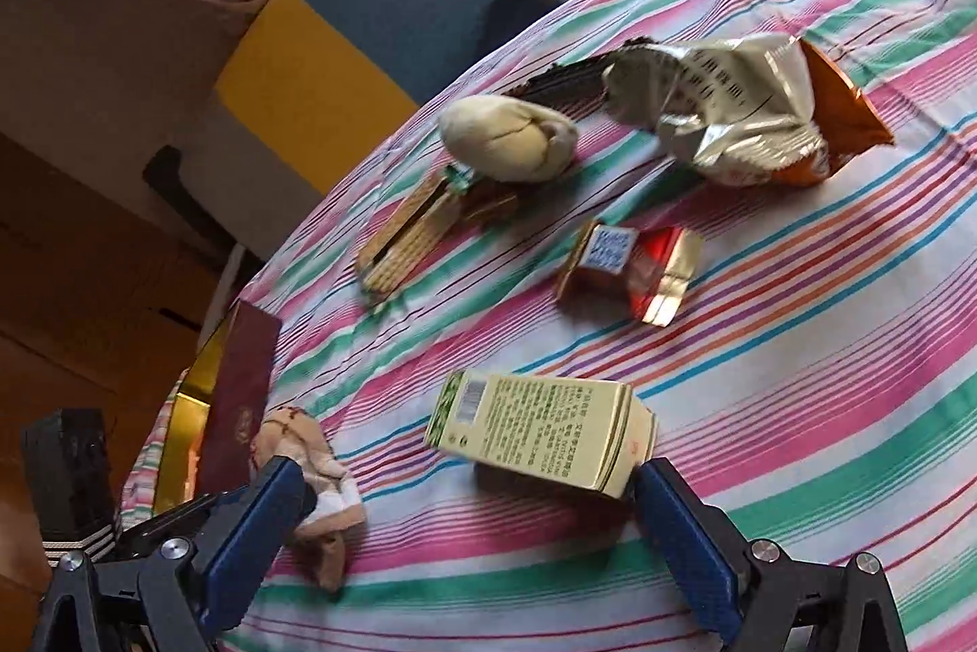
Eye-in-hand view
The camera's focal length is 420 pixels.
the pale green carton at (537, 431) width: 3 centimeters
distance camera to the pale green carton at (537, 431): 12 centimeters
